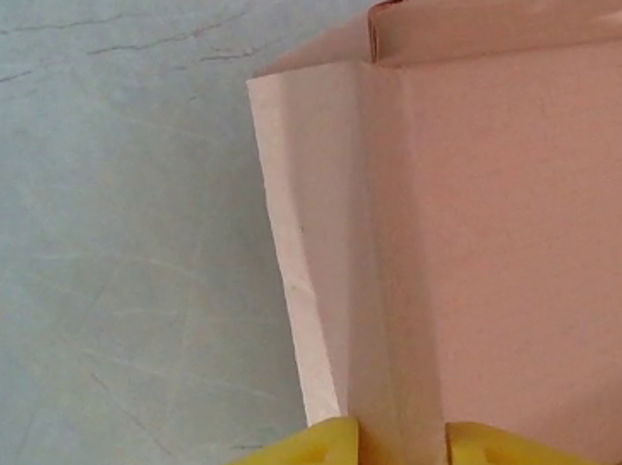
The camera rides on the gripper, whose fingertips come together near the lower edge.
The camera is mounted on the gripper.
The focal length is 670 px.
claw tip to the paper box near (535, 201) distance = 0.061 m
